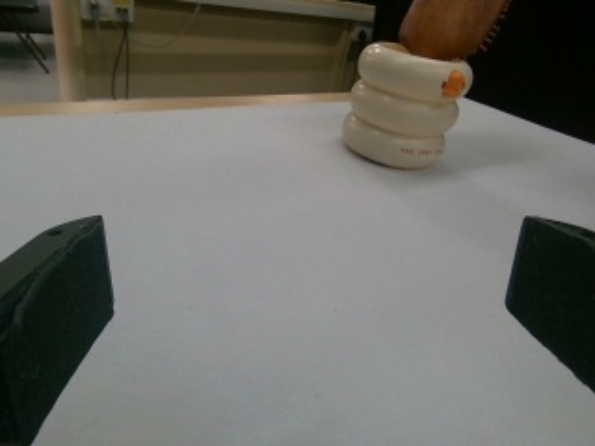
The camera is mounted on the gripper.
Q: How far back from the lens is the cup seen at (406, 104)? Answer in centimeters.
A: The range from the camera to the cup seen at (406, 104) is 36.2 cm.
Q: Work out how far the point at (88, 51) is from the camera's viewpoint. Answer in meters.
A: From where the picture was taken, the point at (88, 51) is about 1.346 m away.
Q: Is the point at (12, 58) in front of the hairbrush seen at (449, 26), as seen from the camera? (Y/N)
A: N.
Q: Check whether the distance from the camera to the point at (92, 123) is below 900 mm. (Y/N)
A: Y.
